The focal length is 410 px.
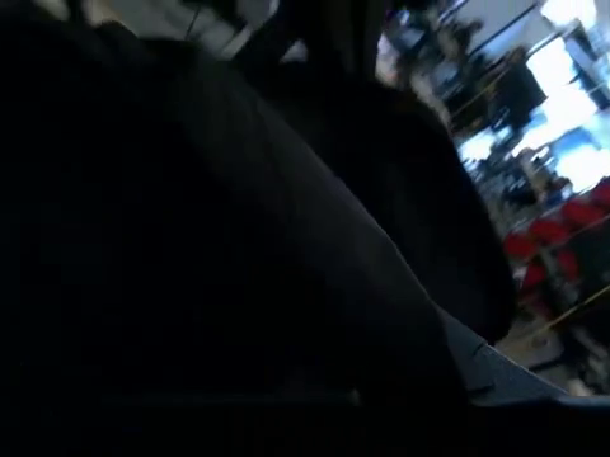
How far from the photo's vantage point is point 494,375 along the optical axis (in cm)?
5.8

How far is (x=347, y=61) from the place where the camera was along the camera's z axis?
0.857ft

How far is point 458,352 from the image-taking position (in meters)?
0.066

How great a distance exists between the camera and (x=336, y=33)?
10.14 inches

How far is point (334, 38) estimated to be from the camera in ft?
0.846

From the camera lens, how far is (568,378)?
2224mm

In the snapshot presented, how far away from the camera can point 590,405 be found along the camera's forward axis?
33 mm

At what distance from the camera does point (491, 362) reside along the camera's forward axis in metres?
0.063

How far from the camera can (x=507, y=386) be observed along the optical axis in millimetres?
55
